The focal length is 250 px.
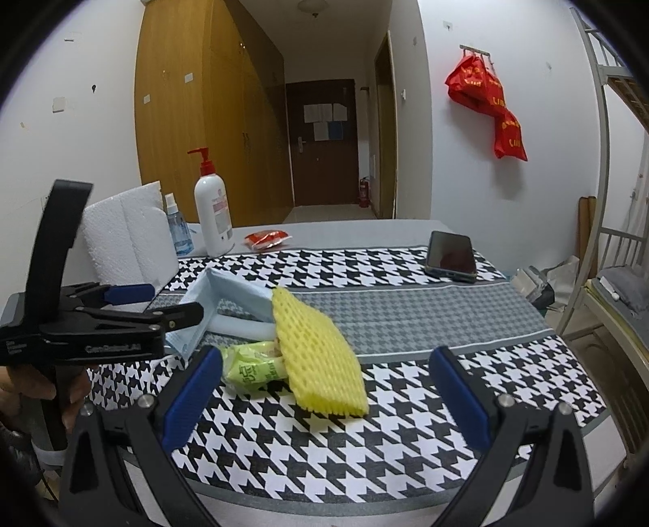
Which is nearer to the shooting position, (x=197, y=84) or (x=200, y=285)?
(x=200, y=285)

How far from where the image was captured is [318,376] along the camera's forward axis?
139 millimetres

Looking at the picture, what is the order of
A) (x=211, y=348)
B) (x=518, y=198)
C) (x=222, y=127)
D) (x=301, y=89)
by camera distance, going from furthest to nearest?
(x=301, y=89), (x=222, y=127), (x=518, y=198), (x=211, y=348)

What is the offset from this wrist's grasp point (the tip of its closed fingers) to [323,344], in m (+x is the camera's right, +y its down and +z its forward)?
(-0.002, 0.011, 0.038)

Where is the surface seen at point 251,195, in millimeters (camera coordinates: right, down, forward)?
(-647, -712, 2051)

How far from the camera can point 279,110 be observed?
9.261 ft

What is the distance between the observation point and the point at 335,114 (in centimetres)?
318.6

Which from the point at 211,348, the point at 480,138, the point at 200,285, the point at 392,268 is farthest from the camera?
the point at 480,138

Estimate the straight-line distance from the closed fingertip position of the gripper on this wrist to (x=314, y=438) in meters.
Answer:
0.07

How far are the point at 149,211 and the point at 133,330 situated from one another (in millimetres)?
266

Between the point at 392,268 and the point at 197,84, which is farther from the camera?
the point at 197,84

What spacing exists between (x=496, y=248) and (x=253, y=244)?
4.949 ft

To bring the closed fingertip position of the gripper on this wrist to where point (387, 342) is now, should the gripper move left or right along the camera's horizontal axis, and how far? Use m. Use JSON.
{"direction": "right", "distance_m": 0.057}

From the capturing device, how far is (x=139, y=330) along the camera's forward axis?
0.370ft

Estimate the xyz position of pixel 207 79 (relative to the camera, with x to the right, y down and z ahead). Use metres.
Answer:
(-0.731, -1.223, 1.049)

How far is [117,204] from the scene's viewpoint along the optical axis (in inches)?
8.64

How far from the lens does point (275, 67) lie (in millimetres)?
2391

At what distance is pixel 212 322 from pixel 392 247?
0.30m

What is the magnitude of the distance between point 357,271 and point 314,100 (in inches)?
150.33

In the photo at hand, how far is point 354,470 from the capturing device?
118 mm

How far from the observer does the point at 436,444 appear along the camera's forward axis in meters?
0.13

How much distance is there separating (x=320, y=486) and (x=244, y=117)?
2286 mm

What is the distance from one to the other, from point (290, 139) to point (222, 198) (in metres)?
3.60

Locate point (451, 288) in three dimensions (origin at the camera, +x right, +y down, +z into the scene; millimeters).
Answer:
(160, 17, 287)

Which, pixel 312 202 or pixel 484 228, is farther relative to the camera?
pixel 312 202

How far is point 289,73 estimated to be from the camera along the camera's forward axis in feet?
9.39

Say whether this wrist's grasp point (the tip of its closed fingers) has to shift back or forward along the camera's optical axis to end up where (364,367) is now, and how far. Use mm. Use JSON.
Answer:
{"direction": "forward", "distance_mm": 67}
